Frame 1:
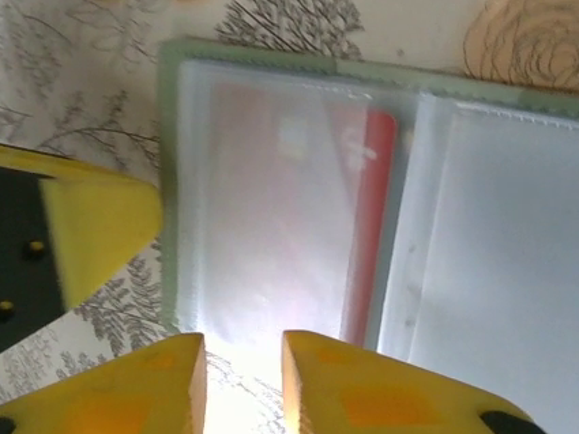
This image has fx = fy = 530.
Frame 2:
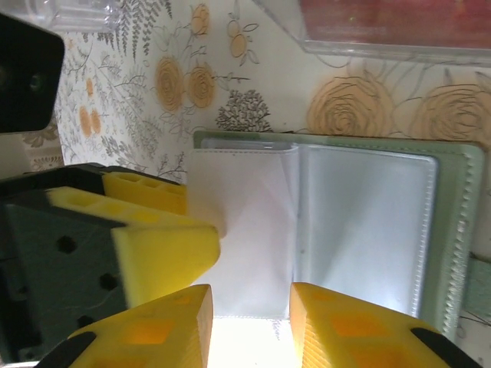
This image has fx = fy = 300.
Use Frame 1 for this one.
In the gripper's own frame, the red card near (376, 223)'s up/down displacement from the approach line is 0.2 cm up.
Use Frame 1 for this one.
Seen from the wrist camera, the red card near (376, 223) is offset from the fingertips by 3.3 cm to the right.
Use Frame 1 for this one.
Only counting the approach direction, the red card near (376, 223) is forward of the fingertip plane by 4.0 cm.
